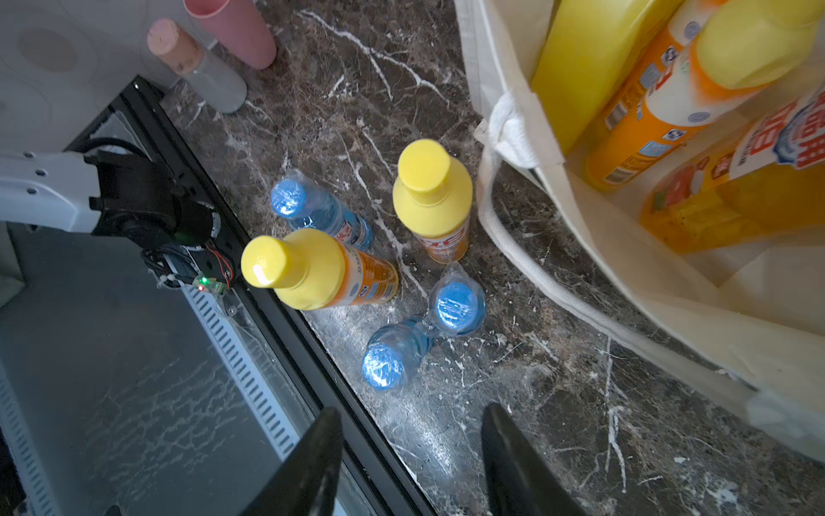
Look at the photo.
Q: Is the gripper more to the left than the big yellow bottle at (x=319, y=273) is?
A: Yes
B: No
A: B: No
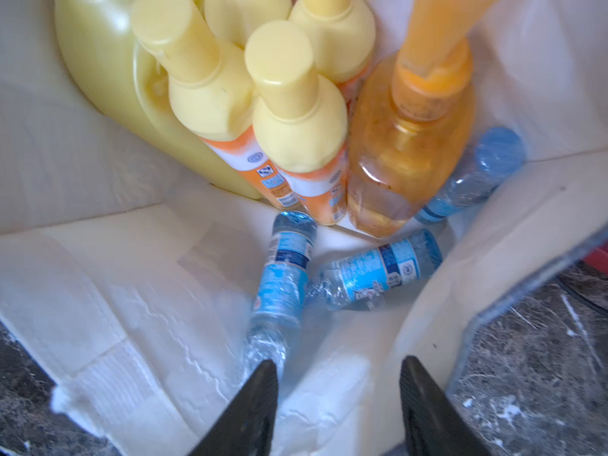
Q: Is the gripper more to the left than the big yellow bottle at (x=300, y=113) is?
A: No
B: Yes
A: A: No
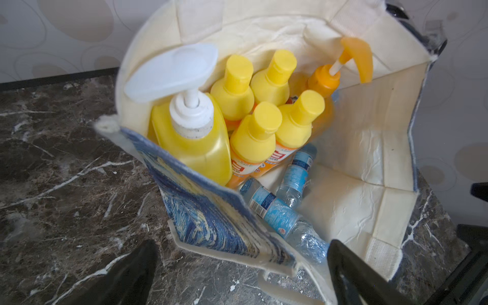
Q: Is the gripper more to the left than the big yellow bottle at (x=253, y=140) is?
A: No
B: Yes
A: B: Yes
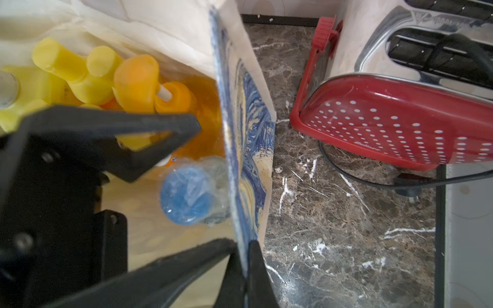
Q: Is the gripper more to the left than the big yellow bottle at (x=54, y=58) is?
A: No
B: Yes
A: A: No
